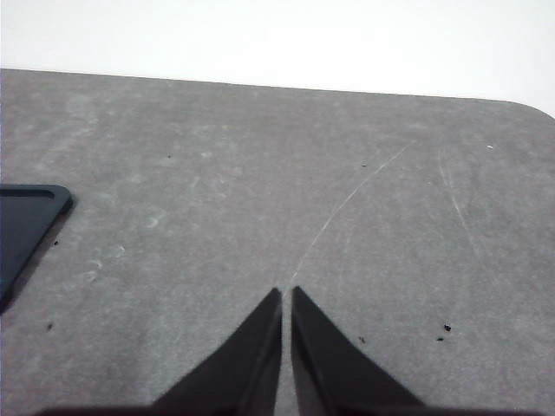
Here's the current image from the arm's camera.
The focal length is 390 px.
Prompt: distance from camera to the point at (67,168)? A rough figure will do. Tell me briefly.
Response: Depth: 16 inches.

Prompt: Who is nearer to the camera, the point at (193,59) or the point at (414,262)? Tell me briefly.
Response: The point at (414,262) is nearer.

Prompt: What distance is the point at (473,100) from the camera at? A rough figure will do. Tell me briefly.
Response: Somewhere near 28 inches.

